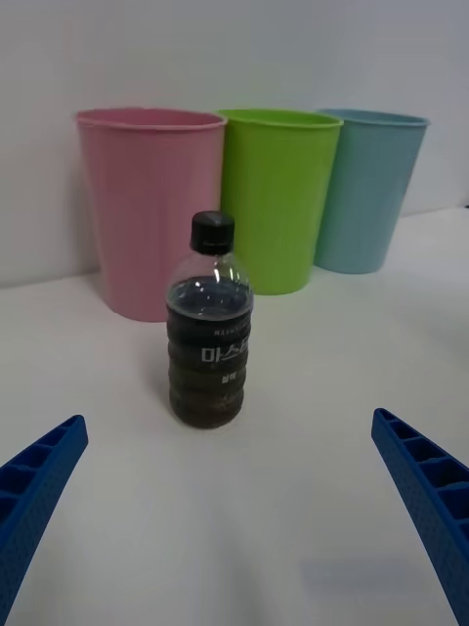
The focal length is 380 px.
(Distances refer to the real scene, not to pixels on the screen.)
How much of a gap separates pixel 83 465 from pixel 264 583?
159mm

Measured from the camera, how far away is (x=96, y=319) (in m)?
0.476

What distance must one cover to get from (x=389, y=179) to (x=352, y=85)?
20.0 cm

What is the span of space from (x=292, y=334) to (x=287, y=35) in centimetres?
41.8

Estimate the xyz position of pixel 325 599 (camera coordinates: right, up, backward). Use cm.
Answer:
(5.6, -17.0, -22.8)

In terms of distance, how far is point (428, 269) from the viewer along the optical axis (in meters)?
0.642

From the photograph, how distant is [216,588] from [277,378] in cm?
20.4

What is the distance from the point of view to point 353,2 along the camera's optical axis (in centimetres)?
54.8

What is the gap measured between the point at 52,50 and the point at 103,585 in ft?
1.692

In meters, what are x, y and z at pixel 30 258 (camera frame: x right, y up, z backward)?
(-0.278, 0.077, -0.526)

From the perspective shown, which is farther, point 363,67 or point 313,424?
point 363,67

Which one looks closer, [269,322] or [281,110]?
[269,322]

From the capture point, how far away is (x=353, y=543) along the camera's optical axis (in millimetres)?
255

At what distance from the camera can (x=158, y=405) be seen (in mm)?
359

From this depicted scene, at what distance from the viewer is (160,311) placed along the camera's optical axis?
1.533 feet

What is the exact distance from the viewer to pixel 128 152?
364 mm

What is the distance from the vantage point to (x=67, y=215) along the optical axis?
0.521 meters

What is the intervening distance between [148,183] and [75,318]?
0.645 ft

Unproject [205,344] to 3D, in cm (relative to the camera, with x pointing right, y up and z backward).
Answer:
(-2.0, -2.2, -28.5)

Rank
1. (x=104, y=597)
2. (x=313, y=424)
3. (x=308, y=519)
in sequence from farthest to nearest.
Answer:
(x=313, y=424) > (x=308, y=519) > (x=104, y=597)

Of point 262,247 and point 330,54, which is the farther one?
point 330,54

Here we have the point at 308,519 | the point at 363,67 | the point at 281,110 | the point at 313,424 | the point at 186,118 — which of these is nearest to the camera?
the point at 308,519

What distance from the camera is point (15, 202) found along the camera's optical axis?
485mm
